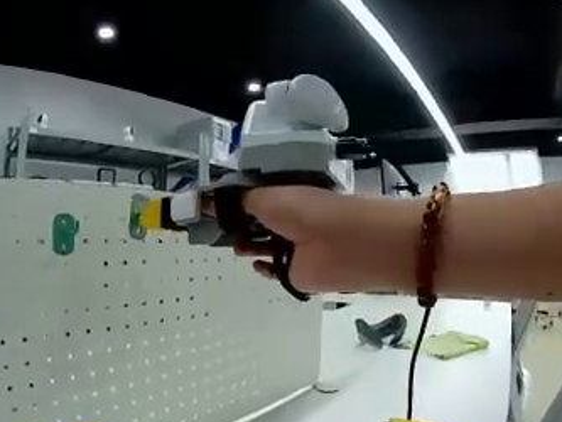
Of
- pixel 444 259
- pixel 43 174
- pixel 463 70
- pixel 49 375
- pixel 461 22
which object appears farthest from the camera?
pixel 463 70

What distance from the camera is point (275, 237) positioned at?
254 millimetres

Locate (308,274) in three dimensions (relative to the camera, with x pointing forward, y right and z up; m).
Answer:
(0.213, 0.017, -0.038)

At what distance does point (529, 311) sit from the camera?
955mm

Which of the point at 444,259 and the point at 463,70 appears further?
the point at 463,70

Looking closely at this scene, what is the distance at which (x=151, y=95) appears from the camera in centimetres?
330.5

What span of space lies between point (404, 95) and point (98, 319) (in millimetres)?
4804

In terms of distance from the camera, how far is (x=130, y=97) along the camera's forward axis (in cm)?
310.7

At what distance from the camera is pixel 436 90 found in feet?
13.56

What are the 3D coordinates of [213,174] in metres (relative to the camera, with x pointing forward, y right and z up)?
(3.389, -0.641, 0.356)

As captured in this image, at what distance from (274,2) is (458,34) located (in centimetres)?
183.2

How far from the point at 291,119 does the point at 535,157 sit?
646.2 cm

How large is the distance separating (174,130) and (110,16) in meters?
1.40

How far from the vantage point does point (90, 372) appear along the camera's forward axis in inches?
13.20

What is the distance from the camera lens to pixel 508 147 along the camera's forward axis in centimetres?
517.6

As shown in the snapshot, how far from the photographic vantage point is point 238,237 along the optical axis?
274 millimetres

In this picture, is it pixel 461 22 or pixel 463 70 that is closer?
pixel 461 22

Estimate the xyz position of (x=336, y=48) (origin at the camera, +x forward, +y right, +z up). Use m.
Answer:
(3.427, 0.610, 1.701)

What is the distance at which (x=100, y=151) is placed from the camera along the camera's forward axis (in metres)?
2.44

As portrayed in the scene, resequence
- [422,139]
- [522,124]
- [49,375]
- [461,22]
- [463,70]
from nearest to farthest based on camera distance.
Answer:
[49,375] → [461,22] → [463,70] → [522,124] → [422,139]

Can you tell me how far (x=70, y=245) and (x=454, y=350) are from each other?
985 millimetres

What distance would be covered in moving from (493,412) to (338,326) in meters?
0.83

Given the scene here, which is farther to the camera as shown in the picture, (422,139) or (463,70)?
(422,139)
